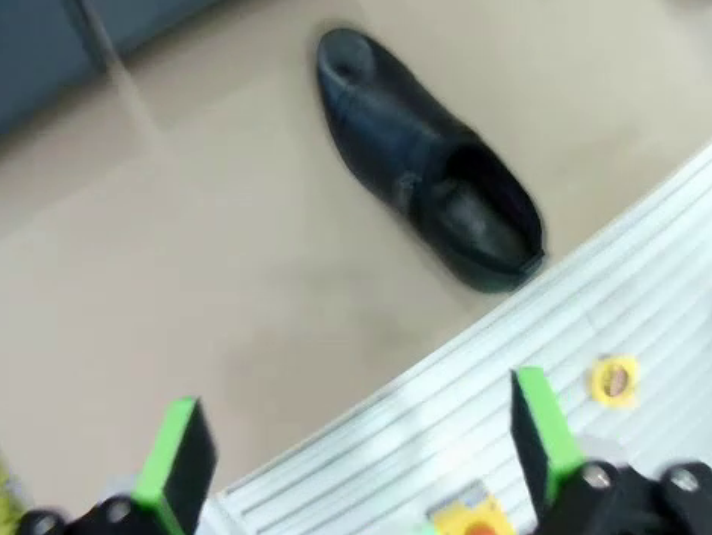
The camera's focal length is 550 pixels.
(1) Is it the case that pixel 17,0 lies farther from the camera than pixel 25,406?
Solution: nope
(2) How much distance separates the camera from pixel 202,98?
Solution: 0.467 meters
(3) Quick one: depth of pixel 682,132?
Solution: 0.503 meters
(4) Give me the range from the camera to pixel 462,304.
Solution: 0.475 meters
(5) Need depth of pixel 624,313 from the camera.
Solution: 0.632 meters
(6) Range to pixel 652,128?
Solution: 0.500 meters
